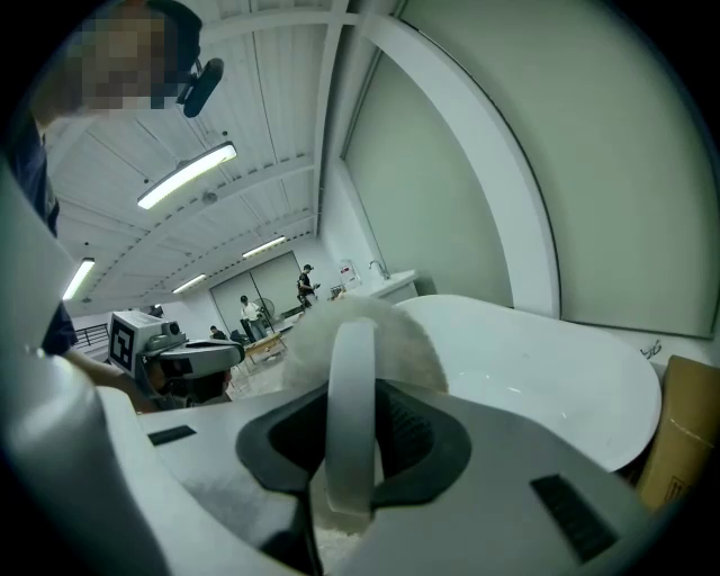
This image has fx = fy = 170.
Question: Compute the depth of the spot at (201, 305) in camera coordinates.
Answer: about 12.9 feet

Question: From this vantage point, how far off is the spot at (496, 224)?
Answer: about 2.0 feet

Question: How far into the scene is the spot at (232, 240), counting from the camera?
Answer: about 10.5 feet

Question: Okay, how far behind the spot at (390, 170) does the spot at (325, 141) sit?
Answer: about 1.6 feet

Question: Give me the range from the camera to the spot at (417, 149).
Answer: about 3.0 feet

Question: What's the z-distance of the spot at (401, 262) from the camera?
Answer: about 5.7 feet

